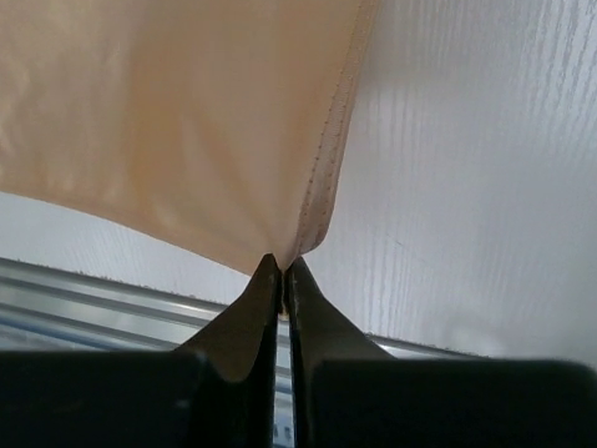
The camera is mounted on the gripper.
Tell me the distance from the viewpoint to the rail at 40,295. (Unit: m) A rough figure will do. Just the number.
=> 0.35
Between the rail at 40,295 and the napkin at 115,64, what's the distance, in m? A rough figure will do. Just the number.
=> 0.21
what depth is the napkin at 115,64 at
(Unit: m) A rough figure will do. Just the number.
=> 0.22
